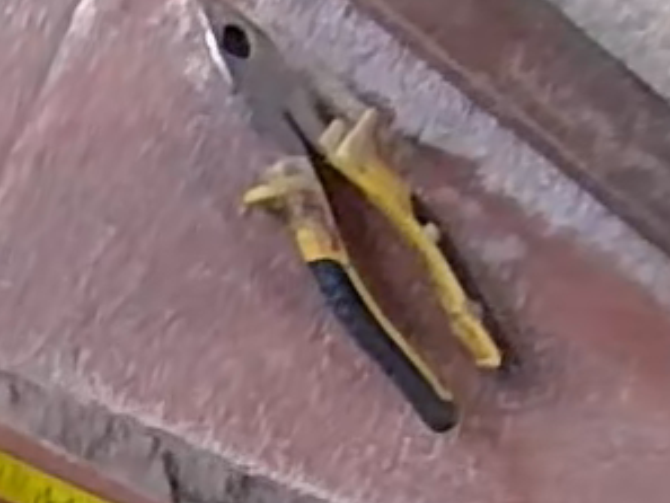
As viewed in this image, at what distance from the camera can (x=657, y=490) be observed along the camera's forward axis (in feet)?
1.970

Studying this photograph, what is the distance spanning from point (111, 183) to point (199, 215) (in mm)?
39

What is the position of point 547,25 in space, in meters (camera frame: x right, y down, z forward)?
(0.089, -0.095, 0.585)

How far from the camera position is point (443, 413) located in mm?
555

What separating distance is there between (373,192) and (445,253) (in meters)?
0.040

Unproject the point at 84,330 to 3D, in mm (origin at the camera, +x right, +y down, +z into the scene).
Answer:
(-102, 32, 543)

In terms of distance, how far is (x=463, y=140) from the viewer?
59.4 cm

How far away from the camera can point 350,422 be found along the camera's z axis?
1.861 feet

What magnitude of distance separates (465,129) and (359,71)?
5.3 cm

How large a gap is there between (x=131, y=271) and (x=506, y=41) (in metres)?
0.184

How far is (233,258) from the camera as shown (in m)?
0.562

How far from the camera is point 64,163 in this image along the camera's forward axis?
552mm

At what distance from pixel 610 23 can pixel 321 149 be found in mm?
152

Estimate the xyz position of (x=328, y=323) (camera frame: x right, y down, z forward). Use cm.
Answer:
(-0.3, 3.0, 56.8)

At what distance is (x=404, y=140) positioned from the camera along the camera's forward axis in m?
0.590

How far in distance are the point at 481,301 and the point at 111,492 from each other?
0.574 ft

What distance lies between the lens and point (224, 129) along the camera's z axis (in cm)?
56.5

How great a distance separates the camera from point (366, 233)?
0.575 metres
